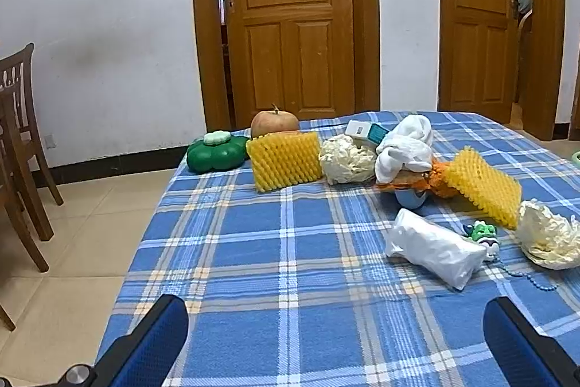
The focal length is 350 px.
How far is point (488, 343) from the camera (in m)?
0.10
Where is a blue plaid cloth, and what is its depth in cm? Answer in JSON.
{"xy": [331, 379], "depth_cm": 16.8}
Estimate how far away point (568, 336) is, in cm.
17.8
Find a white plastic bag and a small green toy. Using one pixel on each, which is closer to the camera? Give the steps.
White plastic bag: pixel (446, 252), depth ≈ 23.0 cm
Small green toy: pixel (220, 151), depth ≈ 42.3 cm
Comparison: 23.0 < 42.3
Closer to the camera: white plastic bag
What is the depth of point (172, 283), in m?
0.23
